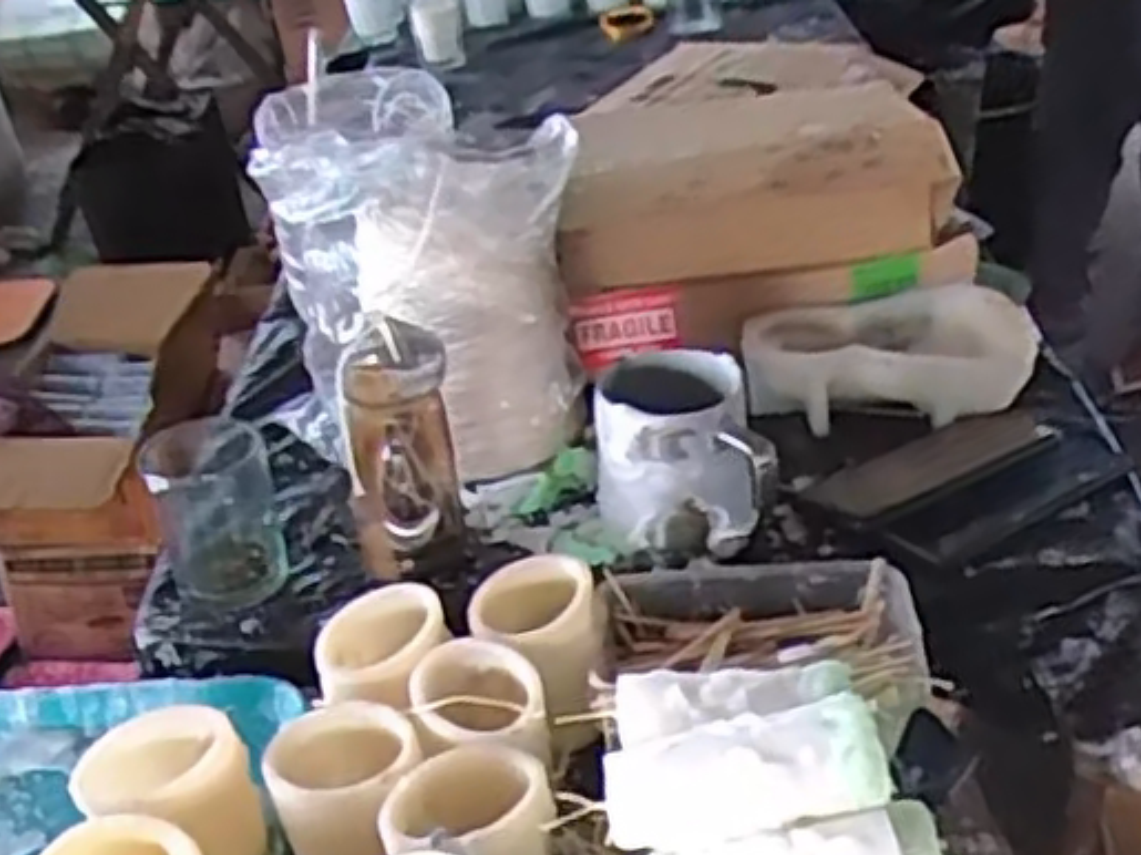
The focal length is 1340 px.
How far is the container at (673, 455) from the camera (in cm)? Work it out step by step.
Edges: (681, 348), (681, 561)
True size ≈ 12.4 cm
Apparent size = 561 − 348 = 213 px
Distance from the camera = focal length × true size / apparent size = 1340 × 12.4 / 213 = 78.0 cm
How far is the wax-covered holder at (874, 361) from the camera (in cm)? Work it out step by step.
Edges: (748, 384), (1041, 339)
True size ≈ 20.0 cm
Apparent size = √((1041 − 748)² + (384 − 339)²) = 296 px
Distance from the camera = focal length × true size / apparent size = 1340 × 20.0 / 296 = 90.5 cm
